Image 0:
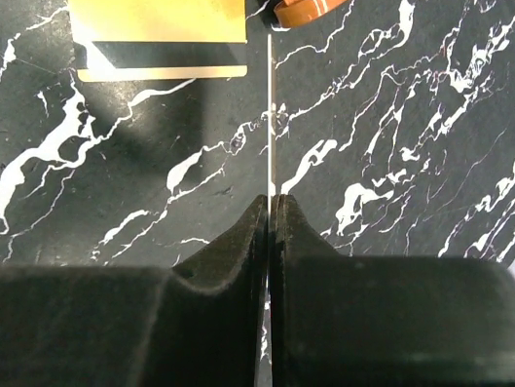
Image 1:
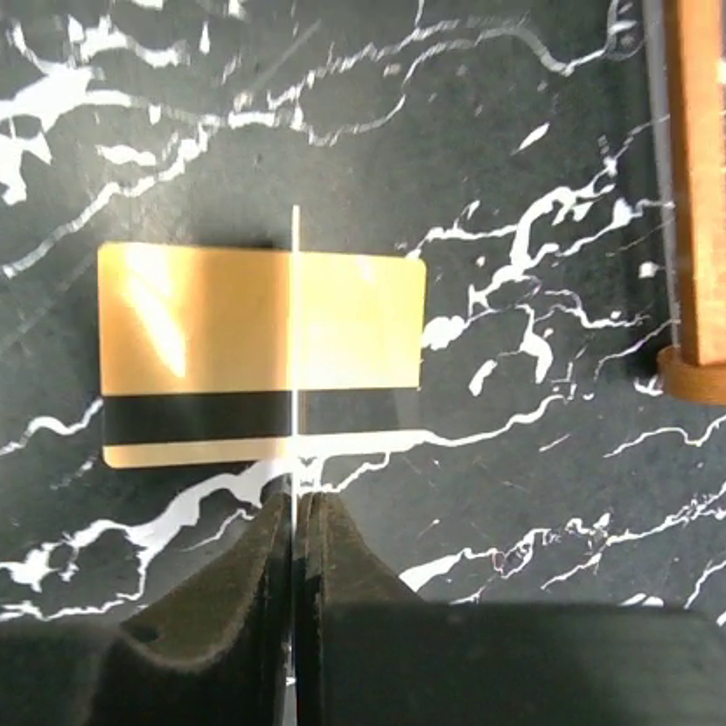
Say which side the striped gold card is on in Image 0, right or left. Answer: Left
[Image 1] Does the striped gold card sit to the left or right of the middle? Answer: Left
